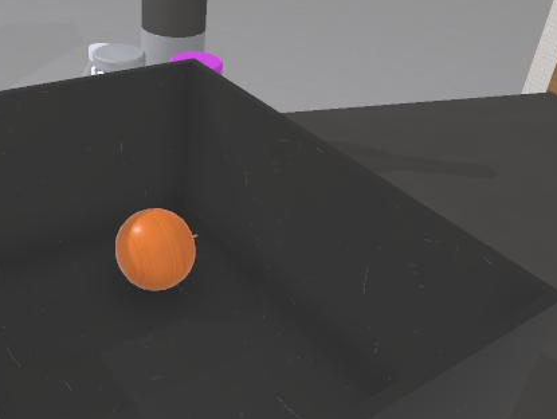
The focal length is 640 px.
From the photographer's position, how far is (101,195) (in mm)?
622

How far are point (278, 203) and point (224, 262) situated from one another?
0.341 feet

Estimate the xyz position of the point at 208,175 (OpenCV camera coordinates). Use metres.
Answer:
(-0.070, -0.035, 0.643)

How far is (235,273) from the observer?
617 mm

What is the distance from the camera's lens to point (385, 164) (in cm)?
84.3

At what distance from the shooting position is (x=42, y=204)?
0.58 m

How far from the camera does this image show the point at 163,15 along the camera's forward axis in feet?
2.33

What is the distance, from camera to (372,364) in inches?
20.35

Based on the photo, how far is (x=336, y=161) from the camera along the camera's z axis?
485 millimetres

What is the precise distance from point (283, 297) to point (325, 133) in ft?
1.19

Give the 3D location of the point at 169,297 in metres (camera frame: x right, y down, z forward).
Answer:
(-0.099, 0.080, 0.577)

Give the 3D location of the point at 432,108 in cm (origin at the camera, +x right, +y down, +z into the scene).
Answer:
(24.0, -15.8, 101.5)

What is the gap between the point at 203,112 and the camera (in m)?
0.62

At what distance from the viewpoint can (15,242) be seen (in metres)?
0.59
